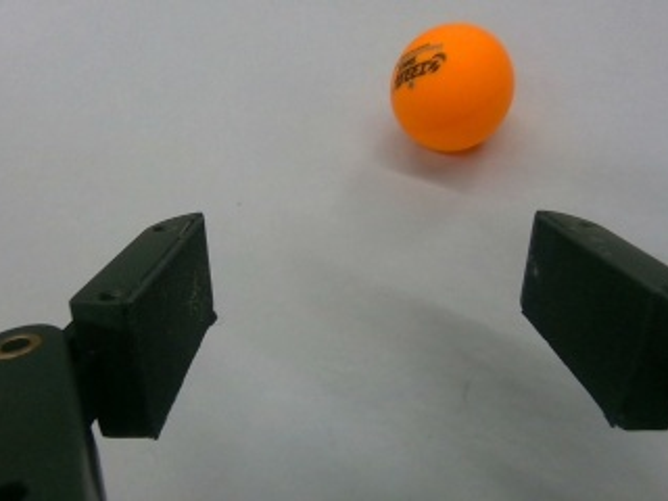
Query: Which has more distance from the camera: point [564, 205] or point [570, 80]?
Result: Point [570, 80]
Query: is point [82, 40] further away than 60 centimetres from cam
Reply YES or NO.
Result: NO
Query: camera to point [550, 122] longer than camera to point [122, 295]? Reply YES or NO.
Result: YES
